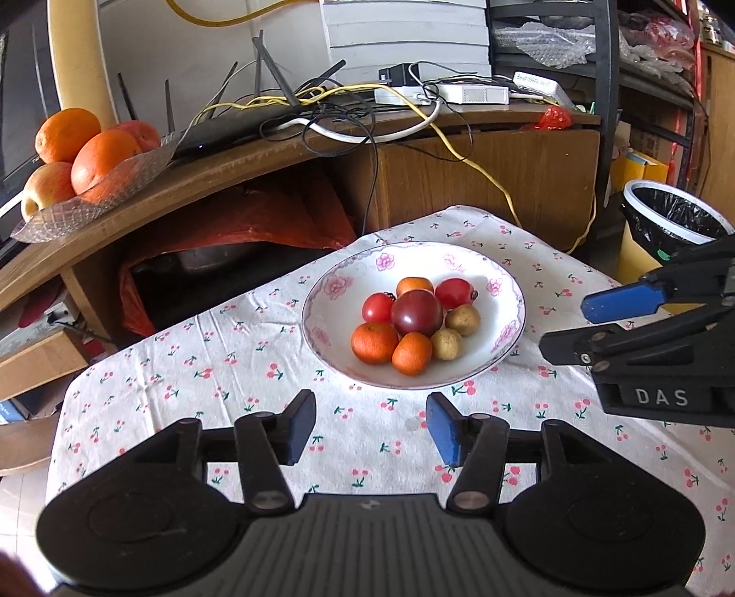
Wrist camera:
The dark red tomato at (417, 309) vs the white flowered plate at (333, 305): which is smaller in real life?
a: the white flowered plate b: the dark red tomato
b
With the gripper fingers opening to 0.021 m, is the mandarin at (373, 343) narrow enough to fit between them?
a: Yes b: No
b
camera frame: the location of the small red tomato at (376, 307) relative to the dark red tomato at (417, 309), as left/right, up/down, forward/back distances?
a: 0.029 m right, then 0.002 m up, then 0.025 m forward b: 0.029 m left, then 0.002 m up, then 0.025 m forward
b
